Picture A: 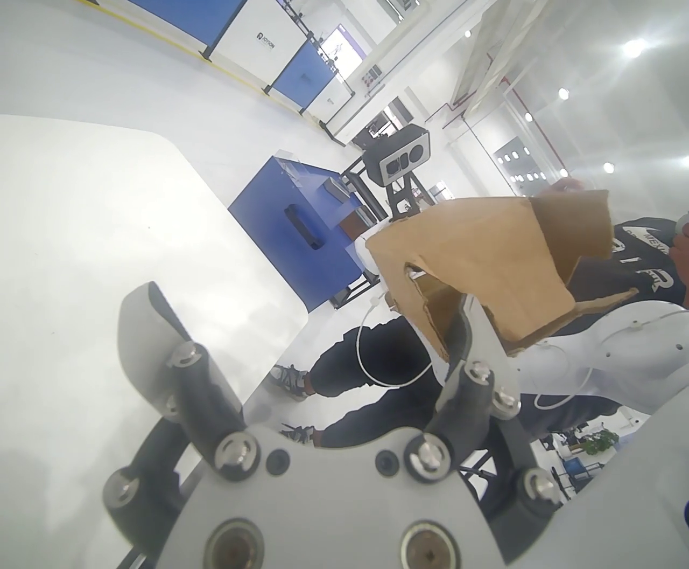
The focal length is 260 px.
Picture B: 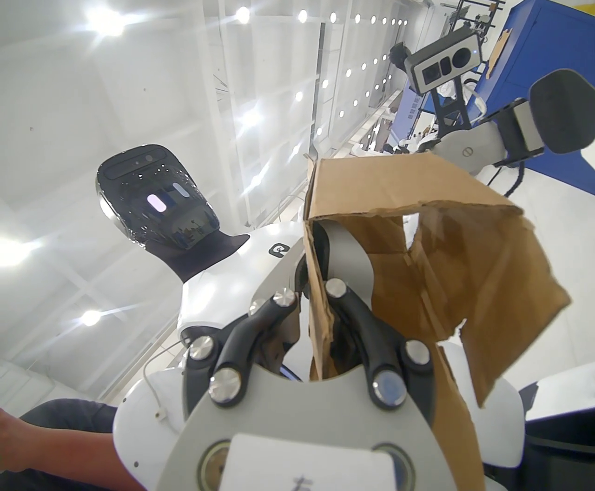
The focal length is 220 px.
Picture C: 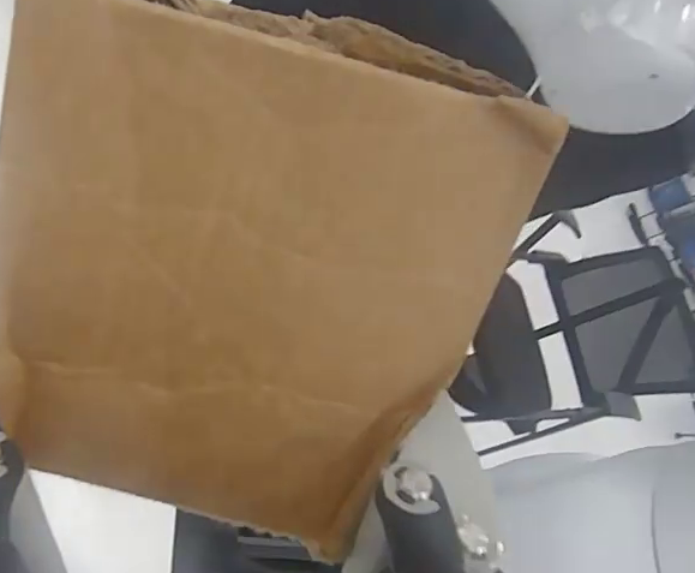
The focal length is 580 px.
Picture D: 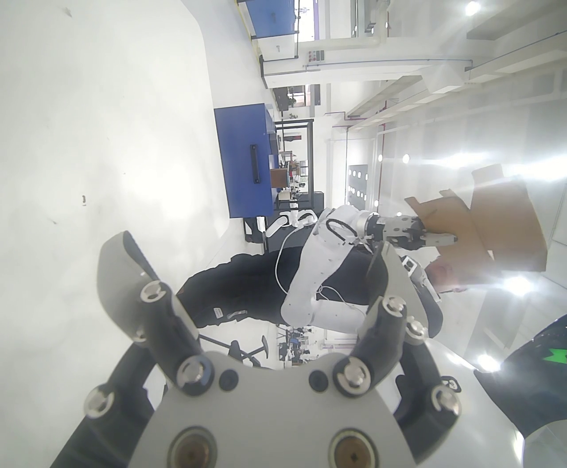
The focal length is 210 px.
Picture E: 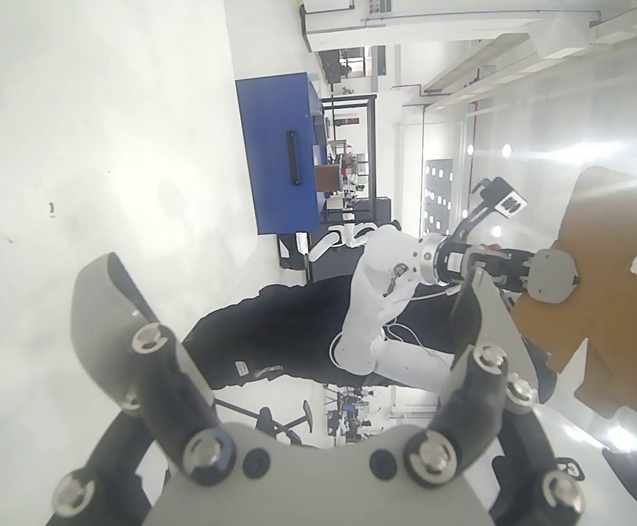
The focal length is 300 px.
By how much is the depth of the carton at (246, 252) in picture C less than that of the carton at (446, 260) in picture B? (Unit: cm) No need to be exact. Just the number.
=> 4
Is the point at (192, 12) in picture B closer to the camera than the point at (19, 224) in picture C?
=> no
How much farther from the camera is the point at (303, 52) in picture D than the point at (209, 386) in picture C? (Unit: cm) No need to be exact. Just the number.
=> 523
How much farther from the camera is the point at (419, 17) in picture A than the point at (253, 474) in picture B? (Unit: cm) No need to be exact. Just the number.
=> 450
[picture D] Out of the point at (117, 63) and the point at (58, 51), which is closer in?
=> point at (58, 51)
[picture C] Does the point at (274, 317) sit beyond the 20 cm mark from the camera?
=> no
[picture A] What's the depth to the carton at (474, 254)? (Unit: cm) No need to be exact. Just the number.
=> 12
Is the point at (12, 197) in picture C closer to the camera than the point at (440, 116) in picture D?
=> yes
